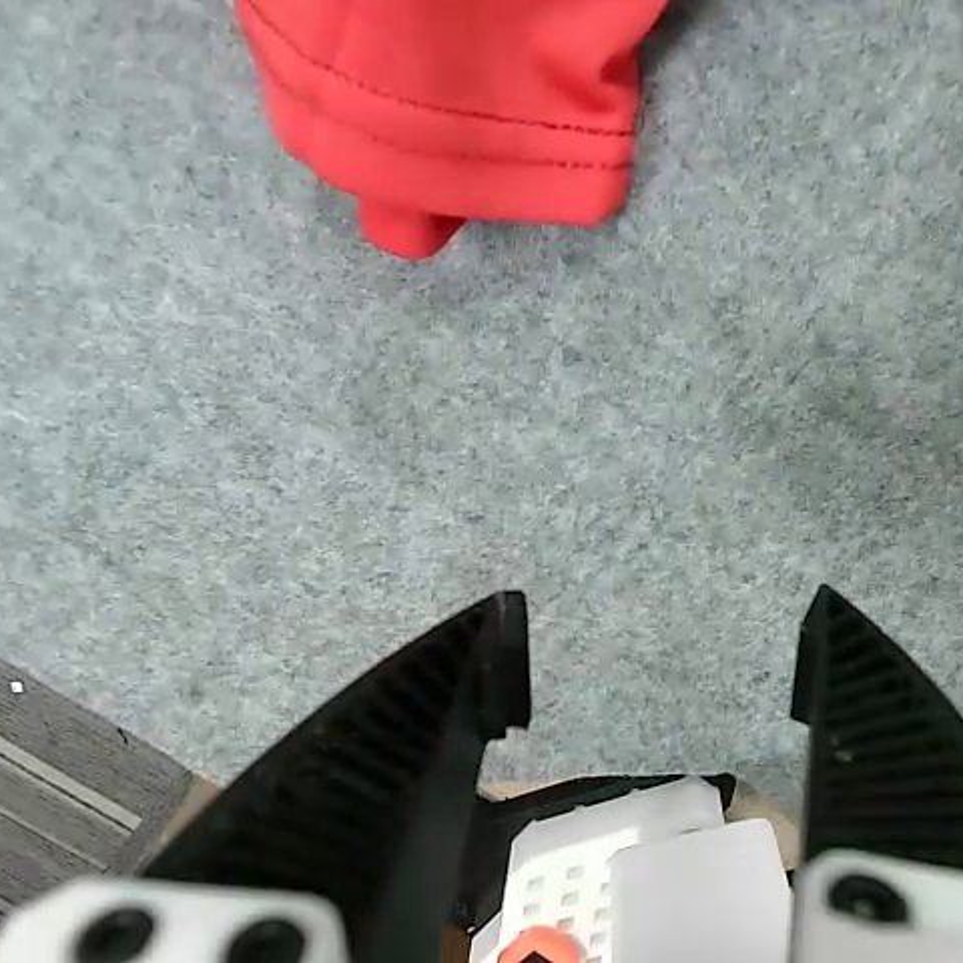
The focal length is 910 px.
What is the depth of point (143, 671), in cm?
23.9
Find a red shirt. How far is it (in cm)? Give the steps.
Pixel: (454, 91)
Edges: (273, 129), (636, 129)
Apparent size = 636 - 273 = 363 px
Real size ≈ 6.5 cm
Depth = focal length * real size / apparent size = 910 * 6.5 / 363 = 16.3 cm
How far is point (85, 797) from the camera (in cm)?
133.4
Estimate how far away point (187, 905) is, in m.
0.07
